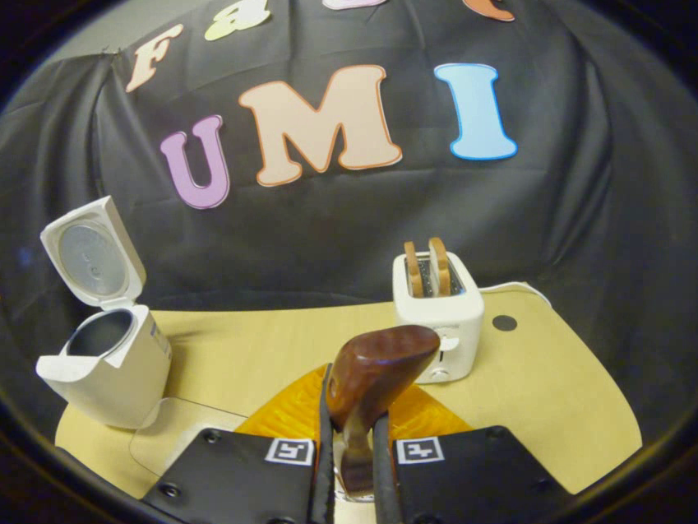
The camera sees the white toaster near (441, 318) at a depth of 0.31 meters.
From the camera's viewpoint, the farther of the brown wooden spoon near (373, 365) and the spot at (547, 220) is the spot at (547, 220).
Of the spot at (553, 361) and the spot at (309, 227), the lower depth value goes to the spot at (553, 361).
Weighing the spot at (165, 401) against the yellow wooden table near (551, 401) for camera distance, the nearer is the yellow wooden table near (551, 401).
From the viewpoint of this photo, the spot at (218, 261) is 0.79 meters away.
A straight line from the white toaster near (441, 318) to the brown wooden spoon near (373, 365) would be 0.27 meters long.
